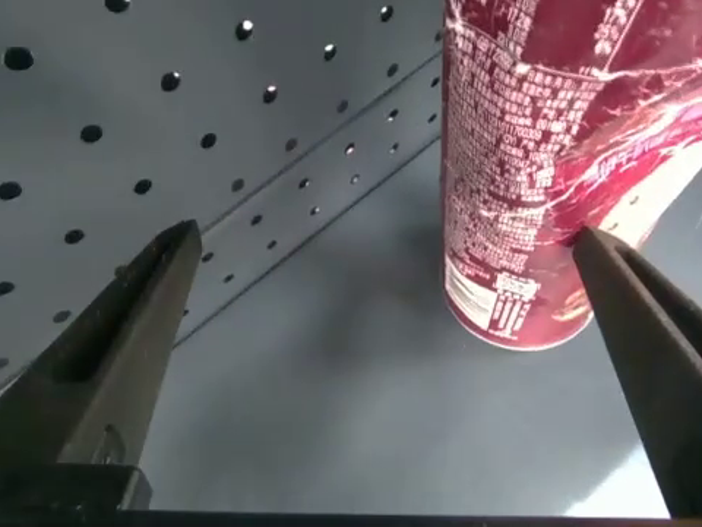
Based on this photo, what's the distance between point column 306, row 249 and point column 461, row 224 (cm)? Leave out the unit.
9.9
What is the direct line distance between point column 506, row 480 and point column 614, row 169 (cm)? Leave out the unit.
12.8
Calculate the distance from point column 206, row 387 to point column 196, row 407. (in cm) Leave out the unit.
0.9
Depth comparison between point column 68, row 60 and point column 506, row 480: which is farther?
point column 506, row 480
